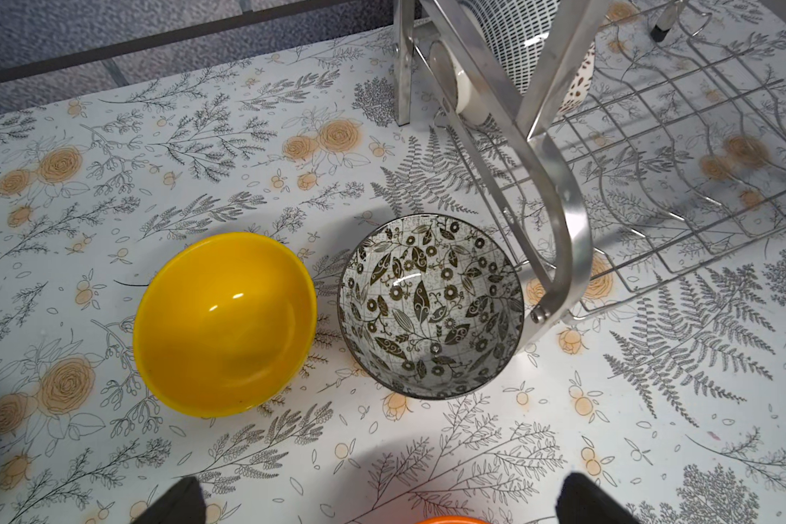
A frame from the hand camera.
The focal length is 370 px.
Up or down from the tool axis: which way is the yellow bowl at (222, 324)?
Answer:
down
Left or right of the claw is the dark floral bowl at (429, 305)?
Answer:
right
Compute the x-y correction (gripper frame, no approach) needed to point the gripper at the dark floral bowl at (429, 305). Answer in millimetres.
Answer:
40 to the right and 53 down
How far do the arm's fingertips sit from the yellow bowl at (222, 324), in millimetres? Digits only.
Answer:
208
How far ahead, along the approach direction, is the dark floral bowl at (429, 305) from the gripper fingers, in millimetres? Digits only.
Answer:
182
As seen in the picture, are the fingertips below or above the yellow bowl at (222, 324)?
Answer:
below
